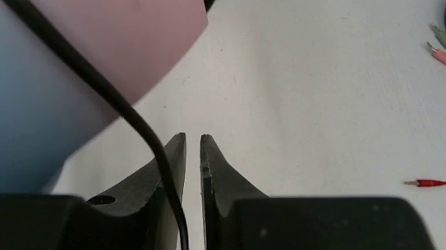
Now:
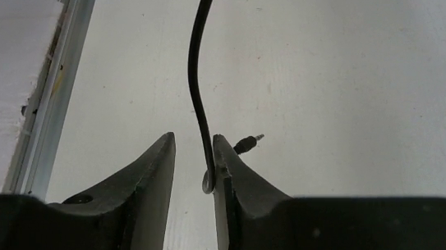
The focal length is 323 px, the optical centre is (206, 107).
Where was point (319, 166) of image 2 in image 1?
[285, 147]
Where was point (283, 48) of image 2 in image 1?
[243, 39]
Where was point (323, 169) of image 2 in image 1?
[288, 149]
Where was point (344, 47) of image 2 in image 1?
[296, 35]
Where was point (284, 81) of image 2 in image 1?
[247, 71]
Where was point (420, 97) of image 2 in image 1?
[361, 78]
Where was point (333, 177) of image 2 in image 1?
[297, 155]
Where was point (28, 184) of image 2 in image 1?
hidden
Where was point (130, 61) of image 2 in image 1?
hidden
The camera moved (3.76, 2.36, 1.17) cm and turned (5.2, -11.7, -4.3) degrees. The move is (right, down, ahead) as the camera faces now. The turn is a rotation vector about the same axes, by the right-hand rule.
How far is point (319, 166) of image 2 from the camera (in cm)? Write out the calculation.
Match in image 1: (285, 147)
Lens distortion: small
Corrected for the turn = (285, 147) rotated by (-5.2, 11.7, 4.3) degrees = (357, 191)
Disparity in x = 357 - 319 = 38 px
Pixels from centre = 357 - 206 = 151 px
Depth = (focal length * move right - pixels from centre * move ahead) / disparity = (323 * 3.76 - 151 * 1.17) / 38 = (1214.48 - 176.67) / 38 = 1037.81 / 38 = 27.3 cm
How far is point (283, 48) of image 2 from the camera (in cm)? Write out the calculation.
Match in image 1: (243, 39)
Lens distortion: small
Corrected for the turn = (243, 39) rotated by (-5.2, 11.7, 4.3) degrees = (315, 72)
Disparity in x = 315 - 283 = 32 px
Pixels from centre = 315 - 206 = 109 px
Depth = (focal length * move right - pixels from centre * move ahead) / disparity = (323 * 3.76 - 109 * 1.17) / 32 = (1214.48 - 127.53) / 32 = 1086.95 / 32 = 34.0 cm
